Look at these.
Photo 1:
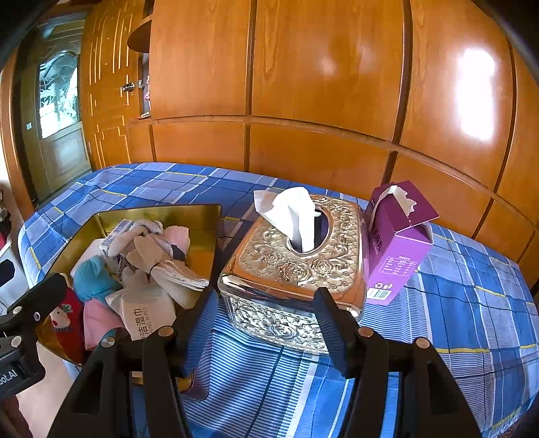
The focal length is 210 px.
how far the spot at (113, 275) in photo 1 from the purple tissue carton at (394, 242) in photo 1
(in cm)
34.9 centimetres
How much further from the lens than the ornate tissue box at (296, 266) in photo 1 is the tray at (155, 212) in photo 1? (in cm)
16.8 centimetres
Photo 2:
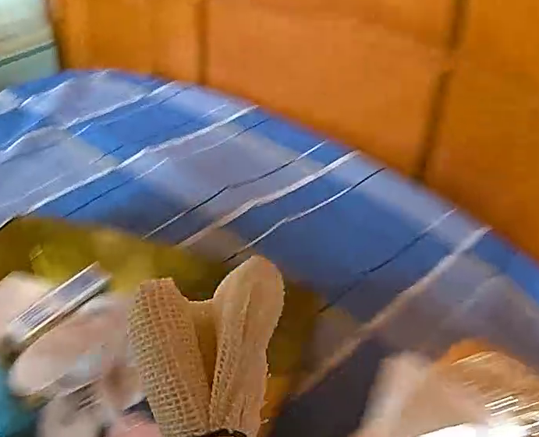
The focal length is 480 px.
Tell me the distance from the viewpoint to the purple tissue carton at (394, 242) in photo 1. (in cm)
18.0 centimetres
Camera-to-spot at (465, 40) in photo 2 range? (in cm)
43.3 centimetres
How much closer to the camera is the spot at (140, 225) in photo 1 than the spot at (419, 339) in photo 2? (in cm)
8.6 centimetres
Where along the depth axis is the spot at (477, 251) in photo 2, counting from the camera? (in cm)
43.5 centimetres
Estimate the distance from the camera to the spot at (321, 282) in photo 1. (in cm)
14.5 centimetres
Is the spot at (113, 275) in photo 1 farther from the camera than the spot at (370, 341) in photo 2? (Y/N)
N
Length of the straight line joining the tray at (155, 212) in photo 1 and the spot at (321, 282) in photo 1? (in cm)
30.4 centimetres
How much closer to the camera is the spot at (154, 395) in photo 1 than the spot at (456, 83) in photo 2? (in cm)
42.0 centimetres
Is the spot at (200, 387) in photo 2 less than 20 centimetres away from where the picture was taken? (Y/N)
Y
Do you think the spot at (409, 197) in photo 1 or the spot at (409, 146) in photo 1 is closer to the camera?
the spot at (409, 197) in photo 1
